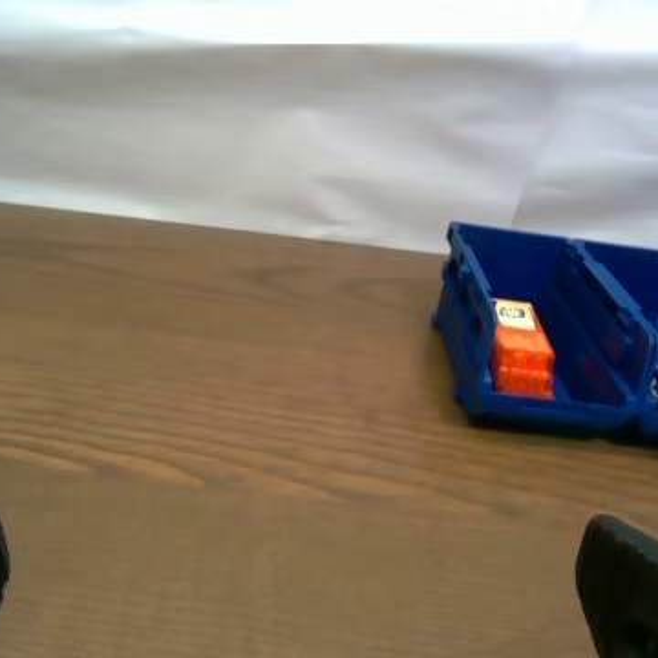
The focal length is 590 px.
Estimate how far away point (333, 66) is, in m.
0.532
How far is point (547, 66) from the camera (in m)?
0.520
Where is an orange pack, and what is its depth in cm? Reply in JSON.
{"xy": [521, 350], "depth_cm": 39.4}
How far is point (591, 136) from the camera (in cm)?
55.1
